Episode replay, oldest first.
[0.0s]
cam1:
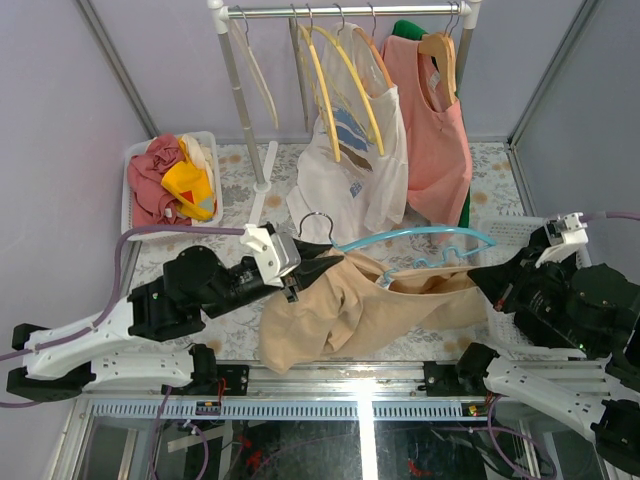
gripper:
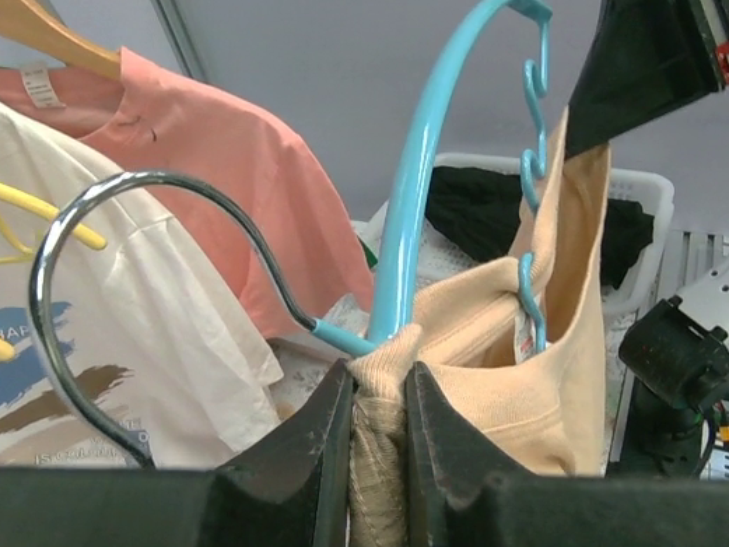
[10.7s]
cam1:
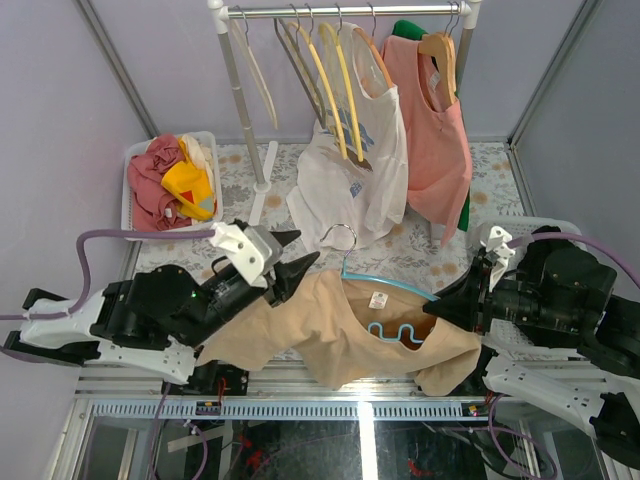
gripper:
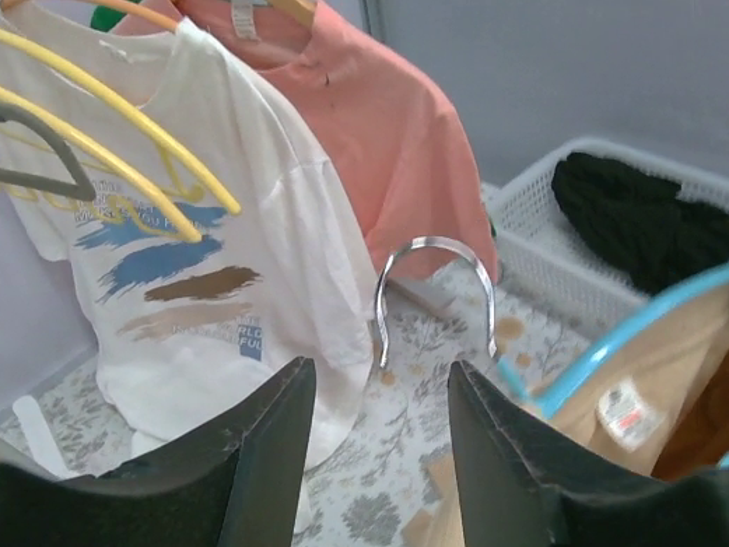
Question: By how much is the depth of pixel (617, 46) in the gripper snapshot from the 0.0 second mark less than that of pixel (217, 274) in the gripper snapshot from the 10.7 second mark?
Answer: 36.7 centimetres.

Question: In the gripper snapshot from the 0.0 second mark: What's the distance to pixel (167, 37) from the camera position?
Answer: 88.9 centimetres.

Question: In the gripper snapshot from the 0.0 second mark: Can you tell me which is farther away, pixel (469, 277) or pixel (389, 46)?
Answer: Pixel (389, 46).

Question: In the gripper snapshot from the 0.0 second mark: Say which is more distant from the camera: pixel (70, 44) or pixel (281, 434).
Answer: Pixel (70, 44).

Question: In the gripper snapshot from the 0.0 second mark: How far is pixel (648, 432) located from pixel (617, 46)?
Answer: 40.3 centimetres.

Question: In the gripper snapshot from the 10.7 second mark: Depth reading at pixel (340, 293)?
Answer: 51.0 centimetres.

